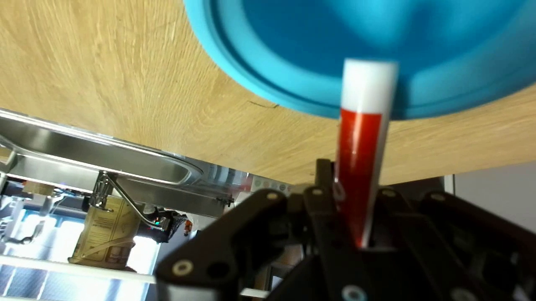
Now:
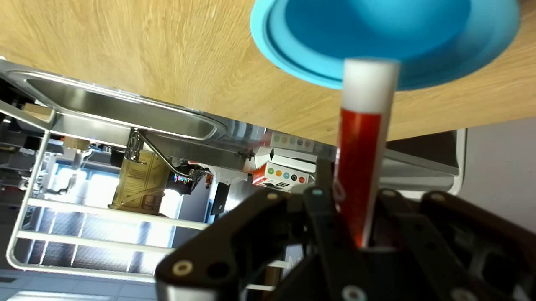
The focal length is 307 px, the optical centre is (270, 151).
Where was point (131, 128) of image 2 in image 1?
[100, 171]
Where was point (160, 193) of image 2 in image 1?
[128, 244]
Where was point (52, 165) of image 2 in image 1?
[18, 211]
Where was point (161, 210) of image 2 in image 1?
[128, 264]
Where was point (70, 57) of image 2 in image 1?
[18, 90]
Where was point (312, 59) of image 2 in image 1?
[284, 74]
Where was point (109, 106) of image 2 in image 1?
[75, 148]
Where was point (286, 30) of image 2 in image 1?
[245, 26]
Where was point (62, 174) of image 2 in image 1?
[28, 221]
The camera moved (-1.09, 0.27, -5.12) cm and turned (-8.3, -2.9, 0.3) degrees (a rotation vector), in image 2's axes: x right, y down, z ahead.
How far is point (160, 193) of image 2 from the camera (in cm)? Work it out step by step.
Match in image 1: (128, 244)
Lens distortion: small
Without the rotation = (128, 244) rotated by (8.3, 2.9, -0.3) degrees = (151, 196)
Disparity in x = 151 - 160 = -9 px, too small to triangulate
Depth by eye ~ 112.1 cm
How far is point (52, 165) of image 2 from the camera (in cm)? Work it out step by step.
Match in image 1: (18, 211)
Lens distortion: small
Without the rotation = (18, 211) rotated by (8.3, 2.9, -0.3) degrees = (47, 166)
Disparity in x = 47 - 52 = -5 px, too small to triangulate
Depth by eye ~ 340.5 cm
